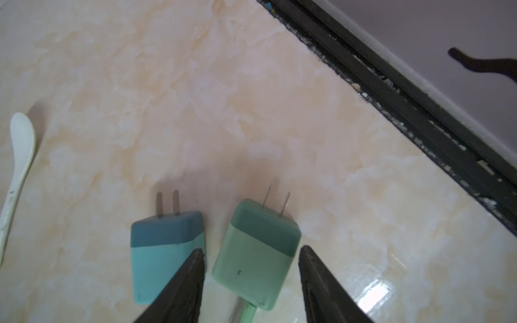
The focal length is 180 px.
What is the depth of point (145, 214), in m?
0.143
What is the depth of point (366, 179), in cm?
12.4
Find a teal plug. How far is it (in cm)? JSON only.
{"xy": [259, 247], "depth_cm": 10.5}
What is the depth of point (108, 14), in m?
0.173
